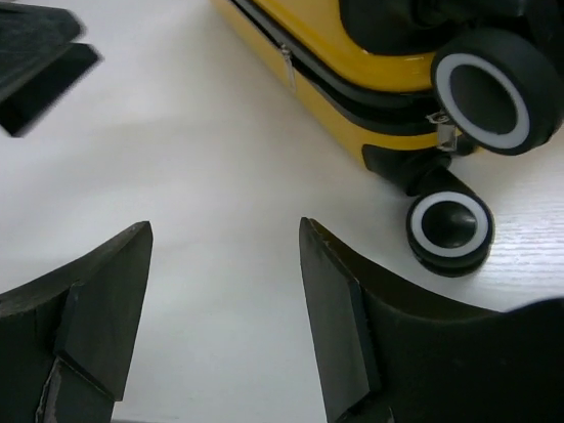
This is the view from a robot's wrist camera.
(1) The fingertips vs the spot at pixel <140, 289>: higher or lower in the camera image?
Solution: Higher
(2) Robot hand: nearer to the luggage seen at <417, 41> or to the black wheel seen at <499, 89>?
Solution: The black wheel
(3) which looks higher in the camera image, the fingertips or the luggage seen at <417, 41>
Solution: The luggage seen at <417, 41>
